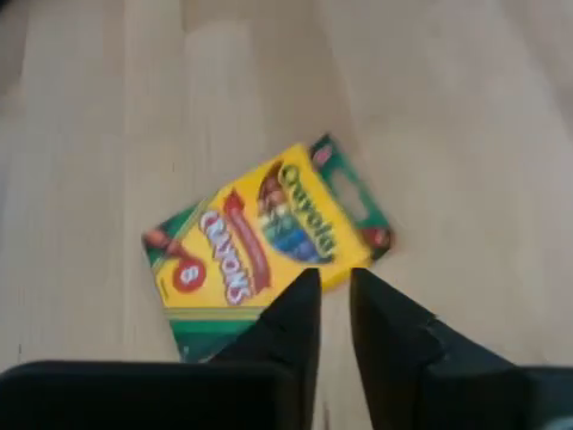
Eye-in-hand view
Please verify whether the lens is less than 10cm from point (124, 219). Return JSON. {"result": false}
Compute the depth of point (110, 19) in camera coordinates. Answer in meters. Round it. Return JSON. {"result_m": 0.30}
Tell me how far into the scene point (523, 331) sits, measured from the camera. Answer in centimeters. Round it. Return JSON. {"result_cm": 15}
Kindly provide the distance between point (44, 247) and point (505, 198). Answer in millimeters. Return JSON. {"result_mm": 256}
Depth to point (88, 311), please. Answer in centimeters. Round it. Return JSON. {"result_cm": 21}
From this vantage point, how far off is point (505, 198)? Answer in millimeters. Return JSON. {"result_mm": 171}
